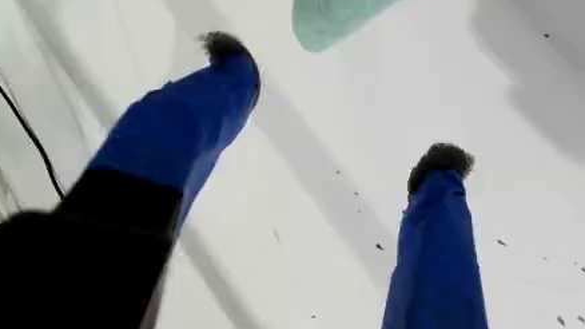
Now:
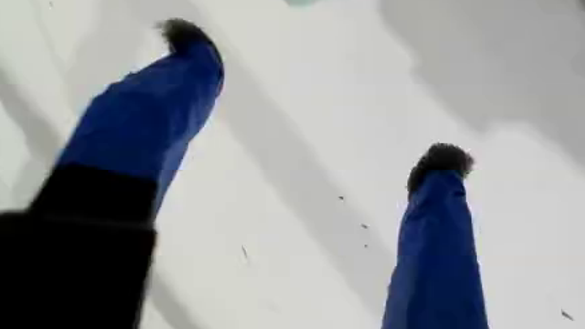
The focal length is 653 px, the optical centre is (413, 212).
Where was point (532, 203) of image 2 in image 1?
[481, 130]
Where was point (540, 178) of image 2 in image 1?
[484, 104]
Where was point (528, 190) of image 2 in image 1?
[476, 118]
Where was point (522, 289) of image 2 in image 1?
[483, 217]
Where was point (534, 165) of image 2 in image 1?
[478, 93]
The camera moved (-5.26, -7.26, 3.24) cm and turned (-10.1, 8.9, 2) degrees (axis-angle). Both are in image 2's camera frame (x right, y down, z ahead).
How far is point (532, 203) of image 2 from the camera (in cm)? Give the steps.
In image 1: (481, 130)
Lens distortion: small
With the camera's turn undone = (481, 130) rotated by (10.1, -8.9, -2) degrees = (375, 9)
Disparity in y = 9 − 203 = -194 px
Pixels from centre = 9 − 212 = -203 px
Depth = (focal length × move down − pixels from centre × move ahead) / disparity = (653 × (-7.26) − (-203) × 3.24) / (-194) = (-4740.78 − (-657.72)) / (-194) = -4083.06 / (-194) = 21.0 cm
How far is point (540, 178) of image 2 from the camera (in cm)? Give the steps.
In image 1: (484, 104)
Lens distortion: small
With the camera's turn undone = (484, 104) rotated by (10.1, -8.9, -2) degrees = (377, -19)
Disparity in y = -19 − 178 = -197 px
Pixels from centre = -19 − 212 = -231 px
Depth = (focal length × move down − pixels from centre × move ahead) / disparity = (653 × (-7.26) − (-231) × 3.24) / (-197) = (-4740.78 − (-748.44)) / (-197) = -3992.34 / (-197) = 20.3 cm
